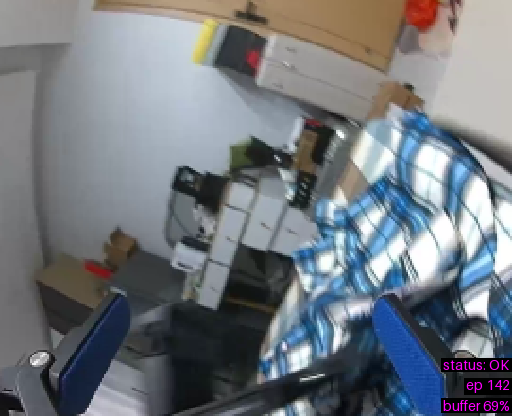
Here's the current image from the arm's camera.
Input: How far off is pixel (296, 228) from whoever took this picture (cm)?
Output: 168 cm
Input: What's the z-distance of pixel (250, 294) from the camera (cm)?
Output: 221 cm
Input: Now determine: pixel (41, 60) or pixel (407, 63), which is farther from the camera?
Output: pixel (41, 60)
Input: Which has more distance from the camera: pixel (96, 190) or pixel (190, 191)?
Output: pixel (96, 190)
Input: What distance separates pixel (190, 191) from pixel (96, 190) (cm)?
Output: 113 cm
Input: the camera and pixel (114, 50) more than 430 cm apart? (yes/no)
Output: no
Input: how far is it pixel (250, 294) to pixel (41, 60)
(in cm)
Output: 270 cm
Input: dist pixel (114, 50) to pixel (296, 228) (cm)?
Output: 184 cm
